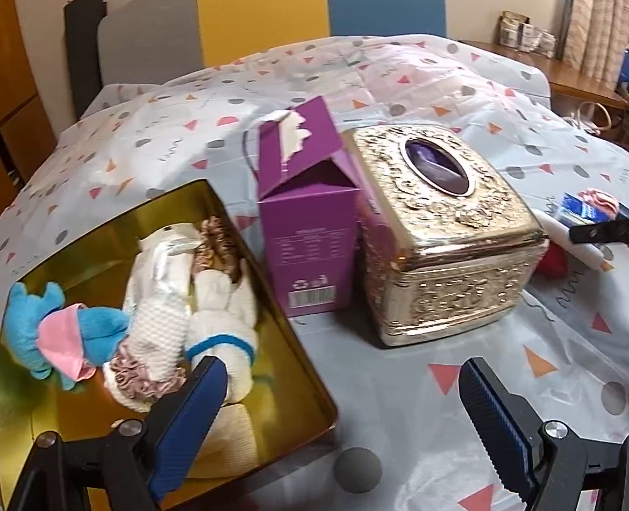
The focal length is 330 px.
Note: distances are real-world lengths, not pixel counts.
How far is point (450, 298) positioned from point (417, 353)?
0.189ft

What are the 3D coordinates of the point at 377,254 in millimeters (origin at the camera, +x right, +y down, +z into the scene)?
(39, 0, 204)

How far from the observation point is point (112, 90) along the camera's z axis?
0.829 meters

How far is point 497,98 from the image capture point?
1.629ft

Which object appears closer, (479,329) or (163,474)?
(163,474)

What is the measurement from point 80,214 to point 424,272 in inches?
19.18

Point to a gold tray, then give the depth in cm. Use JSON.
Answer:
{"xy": [302, 354], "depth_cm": 18.8}

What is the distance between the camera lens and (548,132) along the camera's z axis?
49.3 cm

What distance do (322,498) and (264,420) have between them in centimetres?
6.8

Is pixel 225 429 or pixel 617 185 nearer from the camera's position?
pixel 225 429

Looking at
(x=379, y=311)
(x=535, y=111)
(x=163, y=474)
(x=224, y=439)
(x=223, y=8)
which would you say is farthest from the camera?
(x=223, y=8)

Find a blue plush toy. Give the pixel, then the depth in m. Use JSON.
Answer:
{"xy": [60, 322], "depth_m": 0.217}

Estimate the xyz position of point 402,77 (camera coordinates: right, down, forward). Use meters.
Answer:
(0.168, -0.356, 0.573)

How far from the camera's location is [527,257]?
18.7 centimetres

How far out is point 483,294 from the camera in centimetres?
20.5

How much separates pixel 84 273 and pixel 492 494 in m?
0.435

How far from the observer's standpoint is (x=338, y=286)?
0.246 meters

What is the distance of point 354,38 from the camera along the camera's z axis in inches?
30.32

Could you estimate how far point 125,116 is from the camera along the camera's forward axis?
66.2 cm
